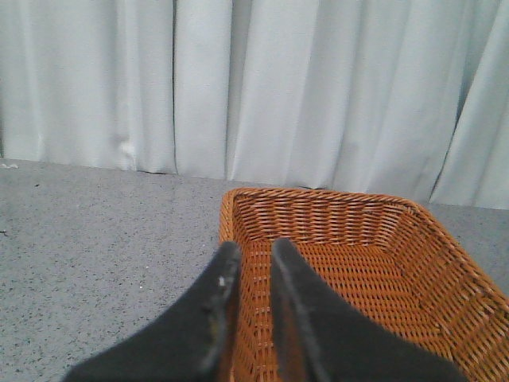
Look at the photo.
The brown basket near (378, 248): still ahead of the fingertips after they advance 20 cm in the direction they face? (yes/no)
yes
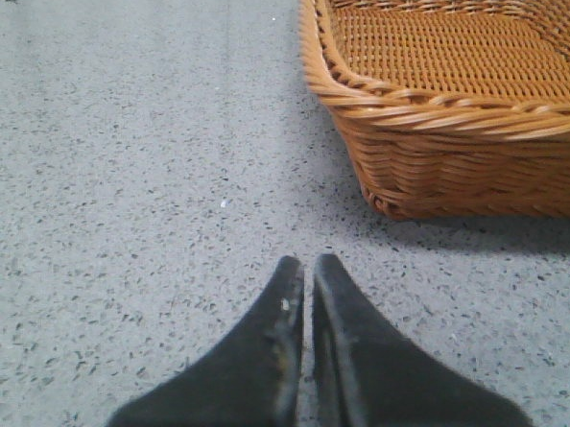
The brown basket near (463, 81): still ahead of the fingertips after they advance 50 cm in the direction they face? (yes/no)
no
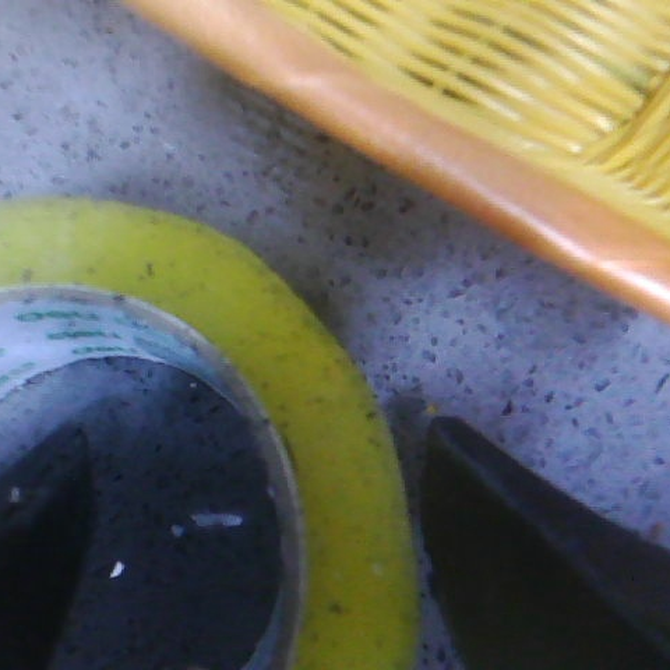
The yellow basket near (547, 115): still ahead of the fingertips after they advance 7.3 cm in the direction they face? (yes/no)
no
